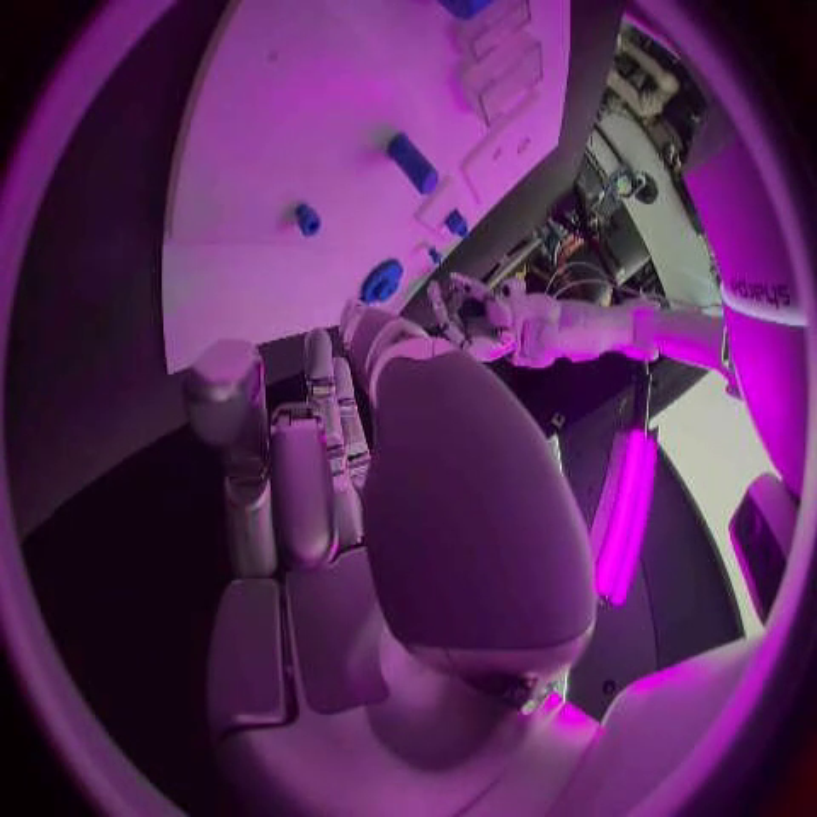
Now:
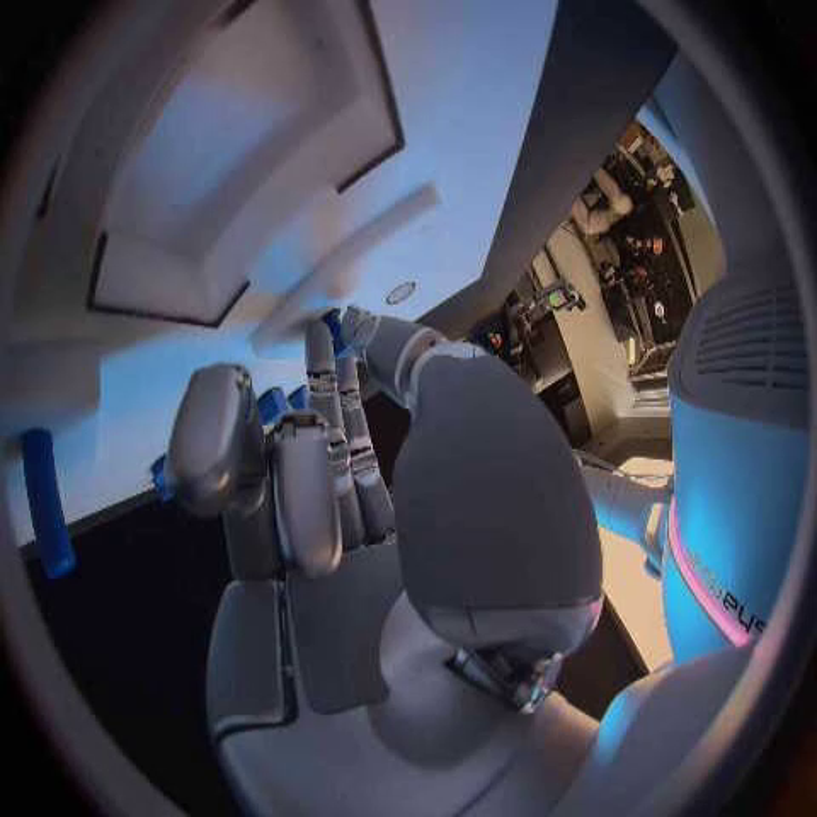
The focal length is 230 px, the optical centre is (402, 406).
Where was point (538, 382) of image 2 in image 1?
[620, 272]
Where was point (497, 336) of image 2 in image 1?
[577, 216]
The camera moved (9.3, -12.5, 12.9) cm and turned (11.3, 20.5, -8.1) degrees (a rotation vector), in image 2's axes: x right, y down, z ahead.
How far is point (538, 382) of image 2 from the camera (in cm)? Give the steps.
Same point in image 1: (620, 272)
Lens distortion: too large to triangulate
Depth by eye ≈ 116.8 cm
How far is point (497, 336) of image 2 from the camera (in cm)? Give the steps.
Same point in image 1: (577, 216)
Lens distortion: too large to triangulate
Depth by eye ≈ 57.7 cm
